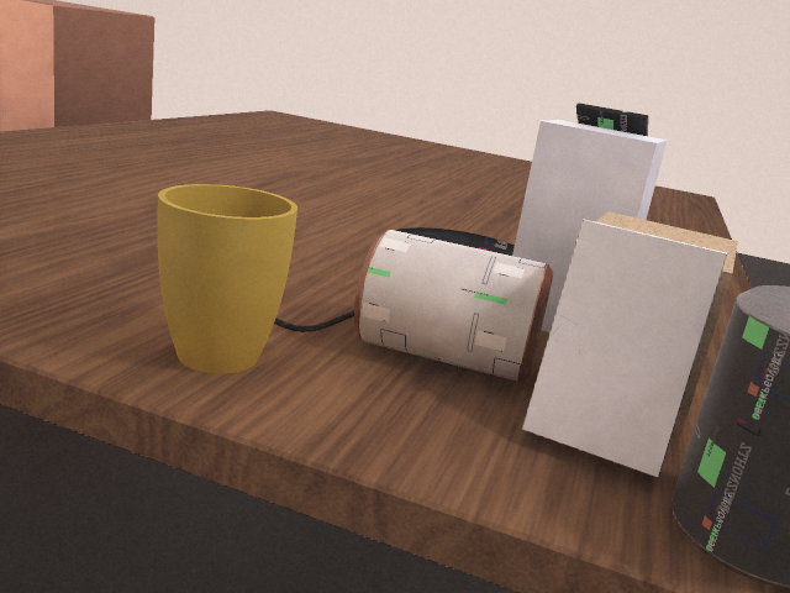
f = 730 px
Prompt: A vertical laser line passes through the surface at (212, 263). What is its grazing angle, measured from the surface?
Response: 3 deg

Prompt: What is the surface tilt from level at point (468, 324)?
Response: 86 deg

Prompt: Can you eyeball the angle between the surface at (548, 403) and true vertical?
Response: 17 deg

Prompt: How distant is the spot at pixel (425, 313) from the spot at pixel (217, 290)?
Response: 0.121 m

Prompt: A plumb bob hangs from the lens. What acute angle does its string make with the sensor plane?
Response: 19 deg

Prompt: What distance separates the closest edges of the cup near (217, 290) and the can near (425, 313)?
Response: 0.045 m

